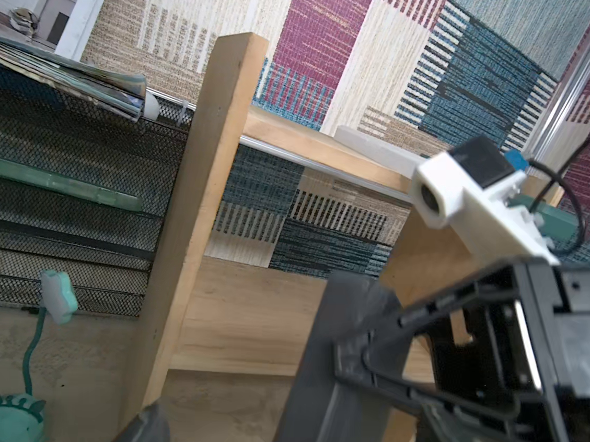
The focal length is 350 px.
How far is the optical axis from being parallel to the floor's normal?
75°
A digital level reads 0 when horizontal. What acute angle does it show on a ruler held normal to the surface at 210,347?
86°
